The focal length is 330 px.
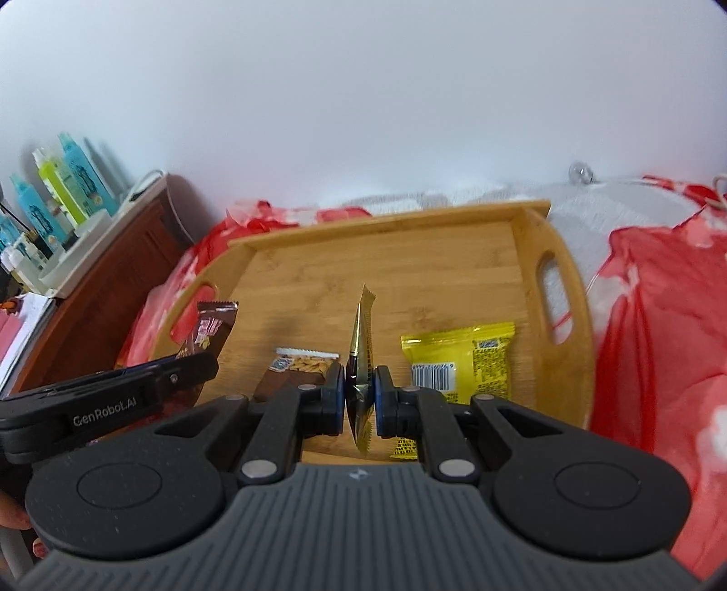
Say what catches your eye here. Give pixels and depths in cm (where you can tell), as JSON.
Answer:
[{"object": "wooden tray", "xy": [564, 256], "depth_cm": 21.4}, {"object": "gold candy packet", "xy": [361, 359]}]

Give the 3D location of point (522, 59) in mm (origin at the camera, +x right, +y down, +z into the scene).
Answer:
(193, -271, 298)

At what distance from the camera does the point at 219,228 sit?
1.820 feet

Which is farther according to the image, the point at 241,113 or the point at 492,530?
the point at 241,113

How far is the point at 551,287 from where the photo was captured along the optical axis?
0.230 metres

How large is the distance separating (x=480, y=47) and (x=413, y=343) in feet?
1.128

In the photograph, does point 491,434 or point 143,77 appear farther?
point 143,77

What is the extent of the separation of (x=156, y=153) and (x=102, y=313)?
1.014 ft

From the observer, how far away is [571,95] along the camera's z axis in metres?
0.308

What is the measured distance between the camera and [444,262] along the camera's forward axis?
296mm

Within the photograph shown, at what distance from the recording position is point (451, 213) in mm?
322

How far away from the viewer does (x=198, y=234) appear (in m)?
0.641

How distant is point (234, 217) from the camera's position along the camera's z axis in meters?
0.507

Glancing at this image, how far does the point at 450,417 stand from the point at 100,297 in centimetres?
50.6

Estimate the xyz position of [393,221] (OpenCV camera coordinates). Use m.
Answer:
(0.035, -0.069, 0.344)

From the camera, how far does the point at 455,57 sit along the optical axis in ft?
1.054

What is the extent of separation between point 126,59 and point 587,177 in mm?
733

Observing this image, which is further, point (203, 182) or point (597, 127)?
point (203, 182)
